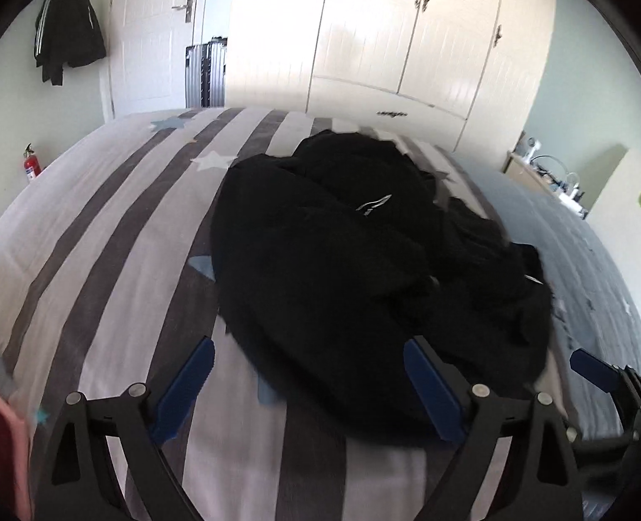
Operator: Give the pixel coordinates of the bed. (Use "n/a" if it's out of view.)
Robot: (109, 250)
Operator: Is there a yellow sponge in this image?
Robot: nope
